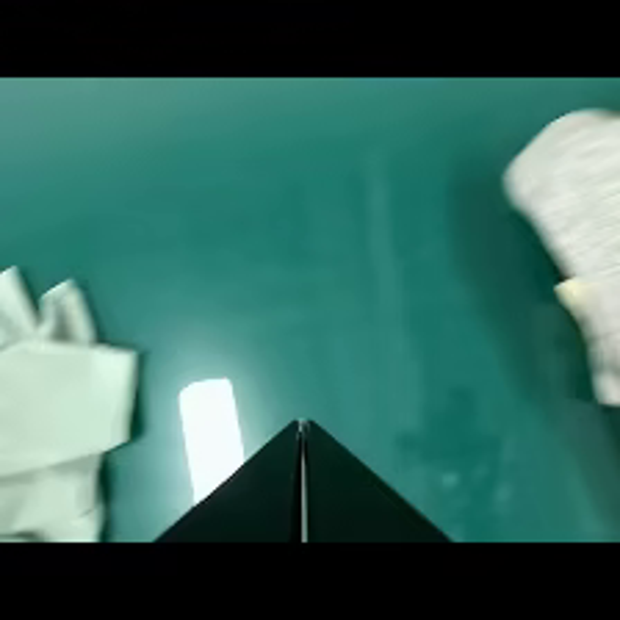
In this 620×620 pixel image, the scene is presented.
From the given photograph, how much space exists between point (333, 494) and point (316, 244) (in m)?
0.346

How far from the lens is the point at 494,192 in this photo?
1.415 ft

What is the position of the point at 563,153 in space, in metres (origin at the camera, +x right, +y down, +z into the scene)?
(0.157, -0.102, 0.340)

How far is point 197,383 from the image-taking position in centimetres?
45.8

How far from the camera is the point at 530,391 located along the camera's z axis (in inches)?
16.17

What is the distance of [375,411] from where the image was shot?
0.428 meters

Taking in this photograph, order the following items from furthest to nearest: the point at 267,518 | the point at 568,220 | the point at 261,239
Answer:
the point at 261,239, the point at 568,220, the point at 267,518

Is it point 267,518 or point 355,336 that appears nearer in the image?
point 267,518

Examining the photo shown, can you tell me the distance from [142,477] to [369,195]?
10.21 inches

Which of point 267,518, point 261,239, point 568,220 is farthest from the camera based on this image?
point 261,239

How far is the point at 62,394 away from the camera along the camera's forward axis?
45.0 centimetres

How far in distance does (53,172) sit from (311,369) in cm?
25.3

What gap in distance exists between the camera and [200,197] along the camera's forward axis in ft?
1.545

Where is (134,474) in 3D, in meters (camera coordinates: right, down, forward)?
(-0.097, 0.094, 0.460)

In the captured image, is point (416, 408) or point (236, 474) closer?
point (236, 474)

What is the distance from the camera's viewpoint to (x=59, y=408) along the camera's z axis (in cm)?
44.9

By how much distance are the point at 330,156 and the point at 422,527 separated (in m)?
0.389

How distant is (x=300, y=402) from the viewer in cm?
43.9

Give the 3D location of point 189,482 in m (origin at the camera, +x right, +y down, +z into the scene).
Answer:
(-0.056, 0.098, 0.451)

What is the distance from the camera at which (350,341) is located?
43.7 cm

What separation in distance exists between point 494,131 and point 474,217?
62mm

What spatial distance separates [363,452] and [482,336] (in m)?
0.111

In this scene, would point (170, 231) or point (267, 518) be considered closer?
point (267, 518)
